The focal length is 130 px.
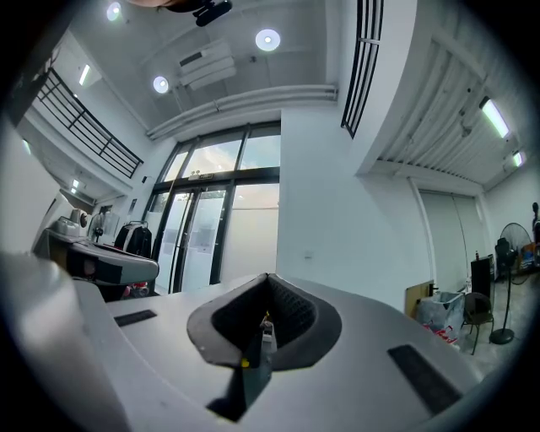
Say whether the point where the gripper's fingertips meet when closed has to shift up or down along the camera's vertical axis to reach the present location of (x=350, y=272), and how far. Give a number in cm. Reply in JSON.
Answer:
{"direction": "down", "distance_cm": 62.9}

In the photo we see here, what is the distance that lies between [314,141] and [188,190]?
9.128 feet

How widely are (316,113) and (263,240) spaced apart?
302.8cm

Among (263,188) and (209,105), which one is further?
(209,105)

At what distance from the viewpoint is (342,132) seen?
2077 millimetres

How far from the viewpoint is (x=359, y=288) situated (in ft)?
3.88

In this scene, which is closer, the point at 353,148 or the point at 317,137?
the point at 353,148

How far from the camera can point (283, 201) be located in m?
1.75

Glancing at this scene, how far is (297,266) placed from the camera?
1417mm

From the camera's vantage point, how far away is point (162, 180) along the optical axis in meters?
3.00

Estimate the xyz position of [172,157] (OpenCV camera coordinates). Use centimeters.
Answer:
(-309.5, -180.0, 330.6)

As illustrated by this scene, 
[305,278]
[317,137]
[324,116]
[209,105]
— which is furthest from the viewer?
[209,105]

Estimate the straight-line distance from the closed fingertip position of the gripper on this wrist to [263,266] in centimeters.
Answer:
182.1

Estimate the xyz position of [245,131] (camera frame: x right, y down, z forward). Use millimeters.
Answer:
(-621, -2156, 2973)

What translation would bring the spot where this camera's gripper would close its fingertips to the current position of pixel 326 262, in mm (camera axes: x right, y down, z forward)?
(674, 520, 1261)

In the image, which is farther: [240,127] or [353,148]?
[240,127]

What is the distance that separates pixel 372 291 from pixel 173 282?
3062 mm

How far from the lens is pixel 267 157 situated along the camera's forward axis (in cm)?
252.3

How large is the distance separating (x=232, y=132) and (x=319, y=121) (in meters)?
2.30

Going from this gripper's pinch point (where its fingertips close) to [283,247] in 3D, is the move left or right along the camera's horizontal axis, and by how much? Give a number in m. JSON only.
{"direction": "right", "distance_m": 0.169}

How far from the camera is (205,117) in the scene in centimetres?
304.5

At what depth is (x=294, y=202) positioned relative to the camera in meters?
1.71

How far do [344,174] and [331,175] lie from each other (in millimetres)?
226

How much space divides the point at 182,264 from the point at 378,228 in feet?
10.24

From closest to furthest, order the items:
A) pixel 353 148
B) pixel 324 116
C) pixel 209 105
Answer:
pixel 353 148 < pixel 324 116 < pixel 209 105

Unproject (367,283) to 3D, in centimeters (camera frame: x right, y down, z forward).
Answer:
(115.0, 82.7, 117.9)

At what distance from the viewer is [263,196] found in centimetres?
221.5
